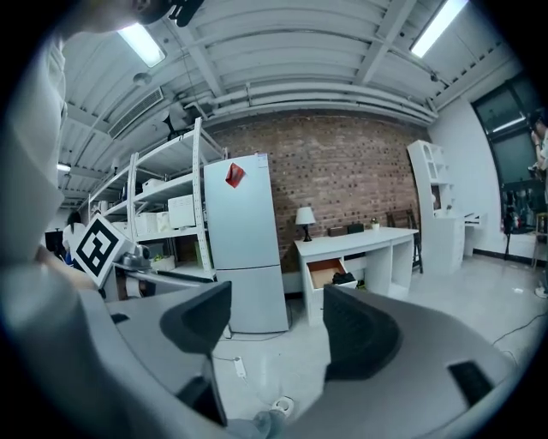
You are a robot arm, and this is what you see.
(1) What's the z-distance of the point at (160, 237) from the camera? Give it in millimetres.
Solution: approx. 908 mm
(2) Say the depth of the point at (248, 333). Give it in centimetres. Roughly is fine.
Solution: approx. 95 cm
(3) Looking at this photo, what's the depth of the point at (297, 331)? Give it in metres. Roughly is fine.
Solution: approx. 0.93 m
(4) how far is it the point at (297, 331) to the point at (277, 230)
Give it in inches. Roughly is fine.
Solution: approx. 42 in
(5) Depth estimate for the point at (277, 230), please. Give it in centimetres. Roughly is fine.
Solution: approx. 152 cm
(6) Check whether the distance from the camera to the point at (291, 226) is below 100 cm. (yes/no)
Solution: no
